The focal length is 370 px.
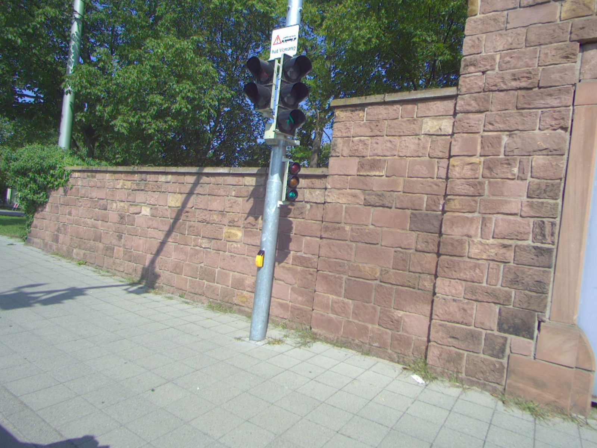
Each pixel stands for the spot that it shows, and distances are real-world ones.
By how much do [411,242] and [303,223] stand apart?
150cm

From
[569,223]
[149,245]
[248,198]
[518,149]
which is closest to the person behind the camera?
[569,223]

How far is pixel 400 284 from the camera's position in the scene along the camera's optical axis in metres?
4.06

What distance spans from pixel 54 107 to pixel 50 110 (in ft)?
0.66

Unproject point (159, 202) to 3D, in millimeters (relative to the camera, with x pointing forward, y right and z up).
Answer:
(6739, -2501, 378)

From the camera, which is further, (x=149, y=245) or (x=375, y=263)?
(x=149, y=245)

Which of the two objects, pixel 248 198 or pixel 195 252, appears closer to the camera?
pixel 248 198

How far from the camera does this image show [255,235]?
5.39 m

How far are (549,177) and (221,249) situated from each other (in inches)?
172

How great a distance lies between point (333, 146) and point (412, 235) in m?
1.48

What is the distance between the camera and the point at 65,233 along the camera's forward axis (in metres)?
8.71

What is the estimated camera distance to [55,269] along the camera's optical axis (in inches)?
289

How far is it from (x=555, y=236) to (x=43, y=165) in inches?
397

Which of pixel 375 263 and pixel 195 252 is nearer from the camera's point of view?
pixel 375 263

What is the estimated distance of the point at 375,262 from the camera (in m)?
4.29

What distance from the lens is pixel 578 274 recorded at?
10.5 ft

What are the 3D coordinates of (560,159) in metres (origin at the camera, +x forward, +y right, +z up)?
(3.28, 2.39, 0.56)

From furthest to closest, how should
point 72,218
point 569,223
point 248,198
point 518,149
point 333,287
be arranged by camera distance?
point 72,218 > point 248,198 > point 333,287 > point 518,149 > point 569,223

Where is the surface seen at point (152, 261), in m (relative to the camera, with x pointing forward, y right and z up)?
(6.75, -2.65, -0.65)

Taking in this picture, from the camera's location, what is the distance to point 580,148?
10.7 ft

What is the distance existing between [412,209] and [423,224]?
8.0 inches

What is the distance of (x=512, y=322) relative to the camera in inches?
132

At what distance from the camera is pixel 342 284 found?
4.49m
